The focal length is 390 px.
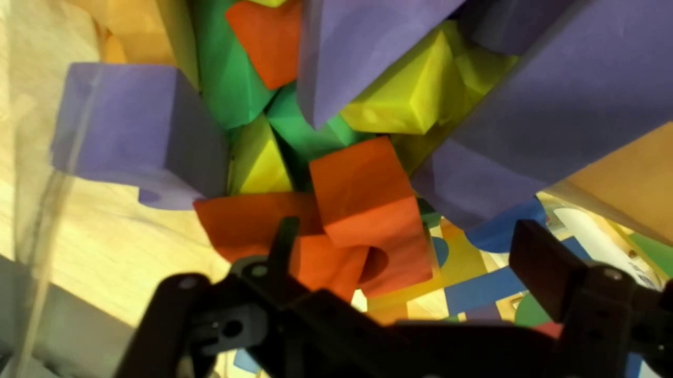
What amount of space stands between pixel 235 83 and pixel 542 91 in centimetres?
11.7

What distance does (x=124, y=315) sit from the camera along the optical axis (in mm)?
354

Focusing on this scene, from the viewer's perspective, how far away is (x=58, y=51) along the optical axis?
8.97 inches

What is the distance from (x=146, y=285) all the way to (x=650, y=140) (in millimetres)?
353

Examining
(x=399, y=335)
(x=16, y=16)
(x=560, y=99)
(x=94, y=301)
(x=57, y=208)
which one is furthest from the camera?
(x=94, y=301)

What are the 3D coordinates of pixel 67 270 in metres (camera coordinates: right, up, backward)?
(-0.225, -0.067, -0.321)

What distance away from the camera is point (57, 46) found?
0.226m

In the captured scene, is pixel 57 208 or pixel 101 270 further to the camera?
pixel 101 270

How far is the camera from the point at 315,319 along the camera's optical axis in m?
0.085

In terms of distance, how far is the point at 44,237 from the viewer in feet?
0.991

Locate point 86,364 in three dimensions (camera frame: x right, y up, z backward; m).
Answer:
(-0.255, -0.178, -0.392)

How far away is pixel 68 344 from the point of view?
37.4 centimetres

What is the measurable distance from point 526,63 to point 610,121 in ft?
0.099

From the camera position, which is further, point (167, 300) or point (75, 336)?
point (75, 336)

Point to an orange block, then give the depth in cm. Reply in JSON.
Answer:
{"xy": [636, 175], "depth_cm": 13.3}

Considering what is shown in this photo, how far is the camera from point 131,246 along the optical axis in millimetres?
310

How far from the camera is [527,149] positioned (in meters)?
0.132

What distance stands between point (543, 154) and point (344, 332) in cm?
9.4
